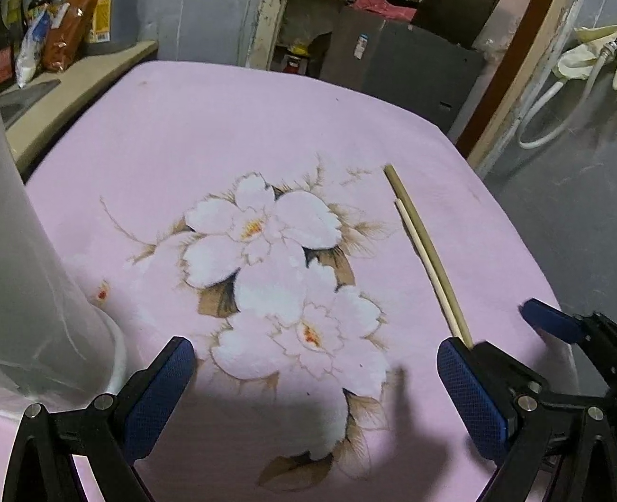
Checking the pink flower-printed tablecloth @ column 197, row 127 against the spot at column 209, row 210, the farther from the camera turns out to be the pink flower-printed tablecloth @ column 197, row 127.
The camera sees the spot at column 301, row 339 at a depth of 14 centimeters.
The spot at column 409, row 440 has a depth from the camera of 12 centimeters.
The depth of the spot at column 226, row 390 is 11 centimeters.
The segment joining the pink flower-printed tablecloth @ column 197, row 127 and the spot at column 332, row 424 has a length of 25 centimeters.
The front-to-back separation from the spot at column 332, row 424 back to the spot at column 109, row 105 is 12 centimeters.
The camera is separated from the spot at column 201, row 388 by 11 centimeters.
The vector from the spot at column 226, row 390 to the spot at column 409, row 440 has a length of 9 centimeters.
